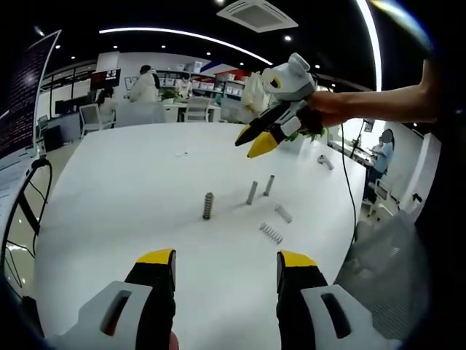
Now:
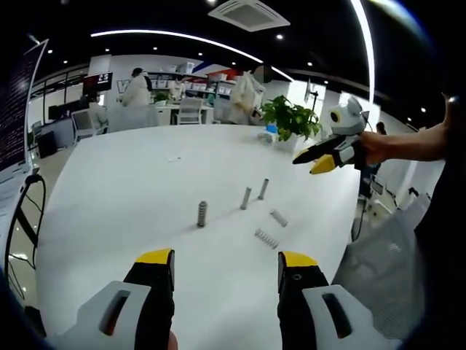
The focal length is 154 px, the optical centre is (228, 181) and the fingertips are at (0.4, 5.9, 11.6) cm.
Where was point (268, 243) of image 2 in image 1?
[272, 238]
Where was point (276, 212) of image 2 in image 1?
[281, 208]
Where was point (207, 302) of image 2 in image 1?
[208, 297]
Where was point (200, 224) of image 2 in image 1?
[206, 216]
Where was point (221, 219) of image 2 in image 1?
[227, 213]
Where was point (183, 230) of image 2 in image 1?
[188, 221]
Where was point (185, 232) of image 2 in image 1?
[190, 223]
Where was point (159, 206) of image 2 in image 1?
[164, 198]
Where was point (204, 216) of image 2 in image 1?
[210, 208]
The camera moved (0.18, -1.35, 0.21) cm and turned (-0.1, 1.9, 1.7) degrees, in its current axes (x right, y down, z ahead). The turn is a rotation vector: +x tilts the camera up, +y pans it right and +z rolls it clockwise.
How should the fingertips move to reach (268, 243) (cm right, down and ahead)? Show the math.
In image 1: (272, 238)
Lens distortion: small
Corrected for the turn = (272, 238) rotated by (0.1, -1.9, -1.7) degrees = (268, 236)
Parallax in y = 236 - 243 = -7 px, too small to triangulate
Depth by eye ~ 27.8 cm
Right of the camera ~ 7.8 cm
Down from the camera ~ 12.1 cm
Offset = (right, down, depth) - fingertips = (7.8, 12.1, 27.8) - (0.4, 5.9, 11.6) = (7.4, 6.2, 16.2) cm
Is that point where the fingertips would close? no
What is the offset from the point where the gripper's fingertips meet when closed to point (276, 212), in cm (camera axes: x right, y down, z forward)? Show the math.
In image 1: (281, 208)
Lens distortion: small
Corrected for the turn = (281, 208) rotated by (0.1, -1.9, -1.7) degrees = (276, 206)
Parallax in y = 206 - 212 = -6 px, too small to triangulate
Depth by eye ~ 35.8 cm
Right of the camera ~ 11.5 cm
Down from the camera ~ 7.5 cm
Offset = (right, down, depth) - fingertips = (11.5, 7.5, 35.8) - (0.4, 5.9, 11.6) = (11.1, 1.6, 24.2) cm
Is that point where the fingertips would close? no
